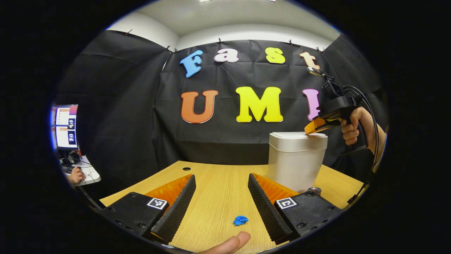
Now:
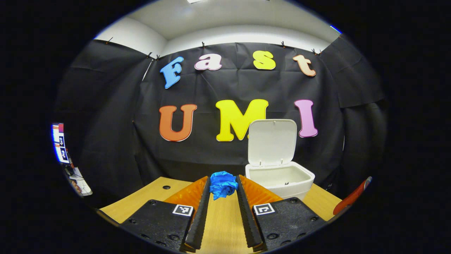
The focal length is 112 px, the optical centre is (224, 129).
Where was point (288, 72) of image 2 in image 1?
[296, 66]
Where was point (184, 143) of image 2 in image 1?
[205, 125]
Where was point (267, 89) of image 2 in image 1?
[279, 79]
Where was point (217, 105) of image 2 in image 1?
[237, 90]
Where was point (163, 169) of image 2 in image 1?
[182, 152]
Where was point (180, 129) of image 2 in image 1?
[202, 112]
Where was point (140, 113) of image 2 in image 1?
[161, 99]
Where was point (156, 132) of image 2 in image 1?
[178, 116]
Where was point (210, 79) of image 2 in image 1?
[229, 69]
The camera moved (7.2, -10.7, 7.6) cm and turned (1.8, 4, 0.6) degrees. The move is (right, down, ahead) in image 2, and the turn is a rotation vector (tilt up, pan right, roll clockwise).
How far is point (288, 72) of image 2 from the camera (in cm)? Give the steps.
In image 1: (296, 66)
Lens distortion: too large to triangulate
Estimated depth ~ 65.2 cm
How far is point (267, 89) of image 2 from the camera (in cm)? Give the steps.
In image 1: (279, 79)
Lens distortion: too large to triangulate
Estimated depth ~ 67.7 cm
